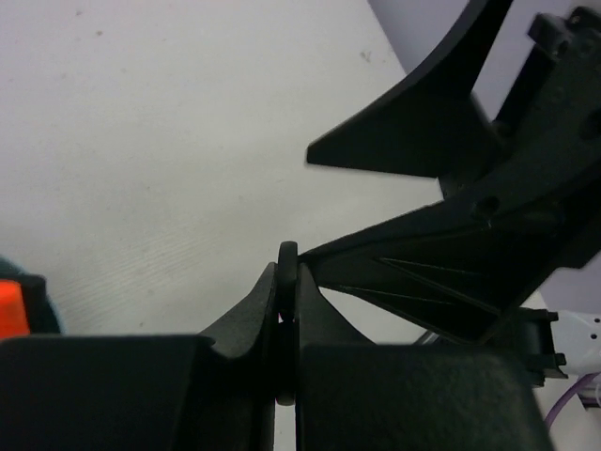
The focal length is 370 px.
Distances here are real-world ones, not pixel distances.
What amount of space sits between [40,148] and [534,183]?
38.3 cm

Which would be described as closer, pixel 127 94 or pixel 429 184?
pixel 127 94

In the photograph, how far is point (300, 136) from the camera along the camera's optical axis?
506 mm

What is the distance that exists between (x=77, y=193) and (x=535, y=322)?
498mm

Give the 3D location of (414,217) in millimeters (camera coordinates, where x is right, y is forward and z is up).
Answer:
(37, 124, 4)

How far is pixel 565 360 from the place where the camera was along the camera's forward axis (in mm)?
387

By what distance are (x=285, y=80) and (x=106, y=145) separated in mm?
270

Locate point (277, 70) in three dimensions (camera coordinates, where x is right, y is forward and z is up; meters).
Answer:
(-0.041, 0.521, 0.225)

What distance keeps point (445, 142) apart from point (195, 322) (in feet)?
0.911

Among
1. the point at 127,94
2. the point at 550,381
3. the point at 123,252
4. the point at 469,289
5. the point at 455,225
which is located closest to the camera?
the point at 455,225

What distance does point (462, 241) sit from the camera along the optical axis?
0.125 metres

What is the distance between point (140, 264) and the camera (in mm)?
342

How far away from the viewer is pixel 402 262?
0.445ft

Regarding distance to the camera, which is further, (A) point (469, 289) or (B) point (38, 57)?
(B) point (38, 57)

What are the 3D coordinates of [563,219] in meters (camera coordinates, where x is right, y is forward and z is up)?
(0.074, 0.104, 0.003)

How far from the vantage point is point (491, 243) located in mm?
126

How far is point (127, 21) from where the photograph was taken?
41.5 cm

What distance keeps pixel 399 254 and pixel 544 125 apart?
0.067 metres

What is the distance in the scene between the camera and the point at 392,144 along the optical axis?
7.64 inches

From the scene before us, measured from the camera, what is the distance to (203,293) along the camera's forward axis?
1.200ft

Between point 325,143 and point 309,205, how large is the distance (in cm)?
28.2

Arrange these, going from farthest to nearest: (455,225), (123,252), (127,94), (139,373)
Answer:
(127,94)
(123,252)
(455,225)
(139,373)
